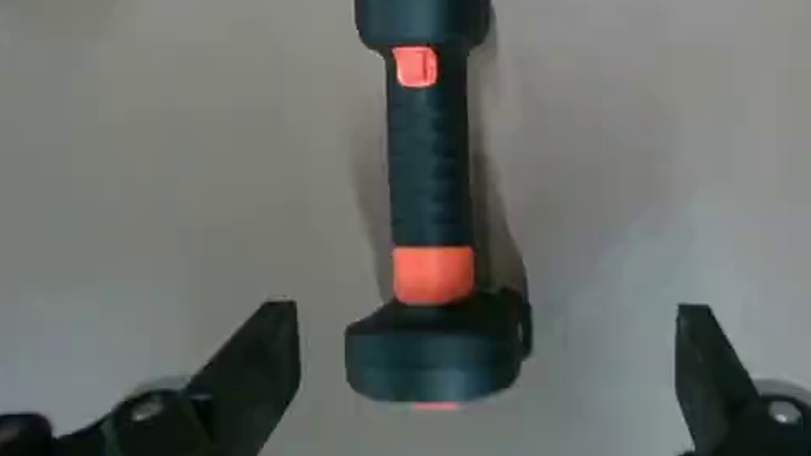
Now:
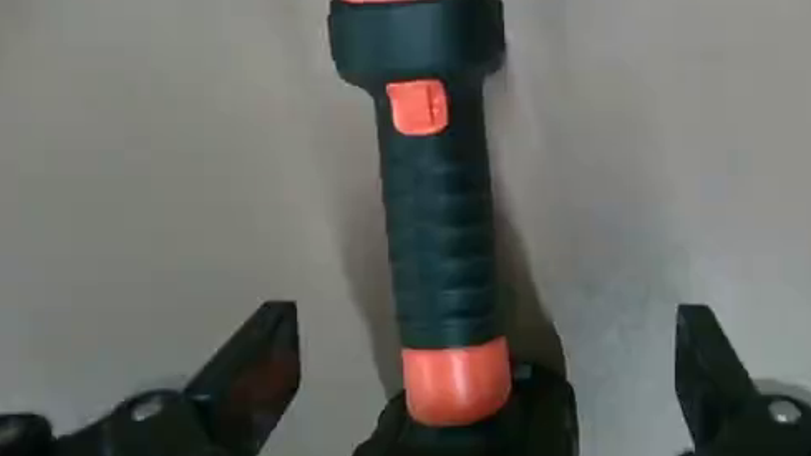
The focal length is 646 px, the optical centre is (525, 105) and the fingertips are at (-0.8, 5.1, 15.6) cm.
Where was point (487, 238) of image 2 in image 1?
[462, 168]
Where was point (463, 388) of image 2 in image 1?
[436, 277]
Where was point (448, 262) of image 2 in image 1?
[431, 182]
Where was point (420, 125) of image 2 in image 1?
[417, 79]
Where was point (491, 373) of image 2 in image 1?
[458, 269]
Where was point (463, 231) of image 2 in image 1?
[445, 160]
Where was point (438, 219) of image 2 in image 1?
[427, 150]
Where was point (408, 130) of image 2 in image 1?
[408, 83]
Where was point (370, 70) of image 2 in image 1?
[382, 37]
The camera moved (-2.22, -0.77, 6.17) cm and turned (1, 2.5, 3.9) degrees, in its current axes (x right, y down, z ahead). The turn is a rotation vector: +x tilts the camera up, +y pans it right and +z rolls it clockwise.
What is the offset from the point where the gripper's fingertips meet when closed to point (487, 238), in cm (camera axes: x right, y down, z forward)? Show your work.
Match in image 1: (462, 168)
Lens distortion: small
Corrected for the turn = (462, 168) rotated by (-1, -2.5, -3.9) degrees = (438, 185)
Shift in y = 185 - 238 = -53 px
Pixels from centre = 185 - 105 = 80 px
Depth = (focal length * move down - pixels from centre * move ahead) / shift = (646 * (-0.77) - 80 * 6.17) / (-53) = (-497.42 - 493.6) / (-53) = -991.02 / (-53) = 18.7 cm
Right of the camera = (x - centre x) * depth / focal length = (487 - 525) * 18.7 / 646 = -1.1 cm
Down from the camera = (y - centre y) * depth / focal length = (238 - 105) * 18.7 / 646 = 3.8 cm
Offset = (right, down, depth) - fingertips = (-1.1, 3.8, 18.7) - (-0.8, 5.1, 15.6) = (-0.3, -1.3, 3.1) cm
Between the fingers? no
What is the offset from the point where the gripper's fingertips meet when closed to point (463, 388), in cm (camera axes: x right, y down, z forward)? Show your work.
Match in image 1: (436, 277)
Lens distortion: small
Corrected for the turn = (436, 277) rotated by (-1, -2.5, -3.9) degrees = (419, 297)
Shift in y = 297 - 388 = -91 px
Pixels from centre = 297 - 105 = 192 px
Depth = (focal length * move down - pixels from centre * move ahead) / shift = (646 * (-0.77) - 192 * 6.17) / (-91) = (-497.42 - 1184.64) / (-91) = -1682.06 / (-91) = 18.5 cm
Right of the camera = (x - centre x) * depth / focal length = (463 - 525) * 18.5 / 646 = -1.8 cm
Down from the camera = (y - centre y) * depth / focal length = (388 - 105) * 18.5 / 646 = 8.1 cm
Offset = (right, down, depth) - fingertips = (-1.8, 8.1, 18.5) - (-0.8, 5.1, 15.6) = (-1.0, 3.0, 2.9) cm
Between the fingers? no
